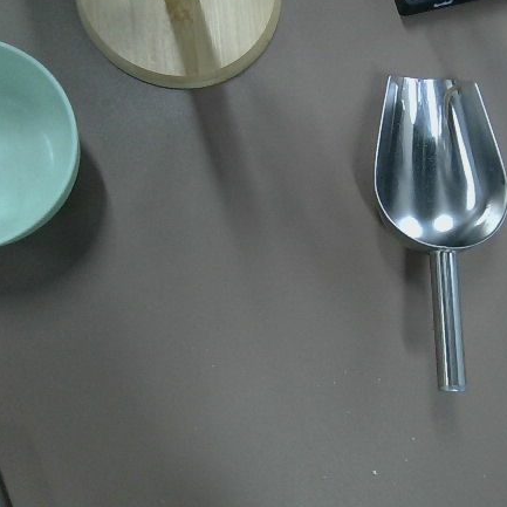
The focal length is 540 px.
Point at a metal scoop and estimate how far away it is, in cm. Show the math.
Location: (440, 183)
Endpoints: (401, 239), (505, 215)
Size in pixels = sqrt((505 - 401)^2 + (239 - 215)^2) = 107 px
Physical size ≈ 7.7 cm
Depth = focal length * physical size / size in pixels = 540 * 7.7 / 107 = 38.9 cm
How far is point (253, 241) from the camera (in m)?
0.397
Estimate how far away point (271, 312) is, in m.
0.394
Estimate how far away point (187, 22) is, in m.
0.398
